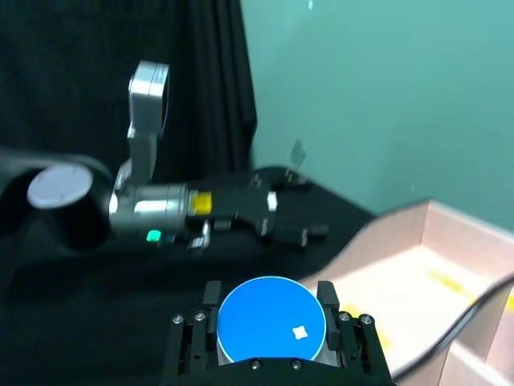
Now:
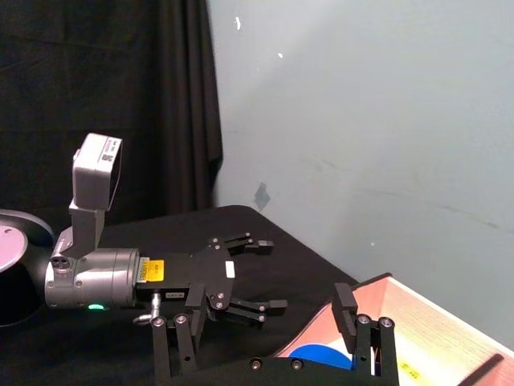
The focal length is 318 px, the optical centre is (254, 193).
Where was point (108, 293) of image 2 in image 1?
[163, 220]
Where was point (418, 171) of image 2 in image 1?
[460, 104]
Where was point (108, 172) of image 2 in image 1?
[160, 96]
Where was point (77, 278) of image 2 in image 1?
[136, 208]
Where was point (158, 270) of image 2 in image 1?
[206, 202]
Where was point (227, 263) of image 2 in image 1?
[269, 194]
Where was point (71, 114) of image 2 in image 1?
[112, 85]
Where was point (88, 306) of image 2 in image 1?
[147, 236]
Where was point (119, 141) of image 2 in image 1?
[166, 69]
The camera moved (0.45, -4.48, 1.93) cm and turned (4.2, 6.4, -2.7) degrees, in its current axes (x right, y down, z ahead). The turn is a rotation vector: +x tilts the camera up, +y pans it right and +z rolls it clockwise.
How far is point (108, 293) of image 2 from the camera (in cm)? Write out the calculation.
In image 1: (163, 220)
Lens distortion: small
Without the rotation = (163, 220) rotated by (-4.2, -6.4, 2.7) degrees = (120, 240)
Disparity in y = 240 - 293 = -53 px
Pixels from centre = 240 - 193 = 47 px
Depth = (focal length * move down - pixels from centre * move ahead) / disparity = (318 * (-4.48) - 47 * 1.93) / (-53) = (-1424.64 - 90.71) / (-53) = -1515.35 / (-53) = 28.6 cm
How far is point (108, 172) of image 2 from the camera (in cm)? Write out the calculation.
In image 1: (160, 96)
Lens distortion: small
Without the rotation = (160, 96) rotated by (-4.2, -6.4, 2.7) degrees = (127, 112)
Disparity in y = 112 - 172 = -60 px
Pixels from centre = 112 - 193 = -81 px
Depth = (focal length * move down - pixels from centre * move ahead) / disparity = (318 * (-4.48) - (-81) * 1.93) / (-60) = (-1424.64 - (-156.33)) / (-60) = -1268.31 / (-60) = 21.1 cm
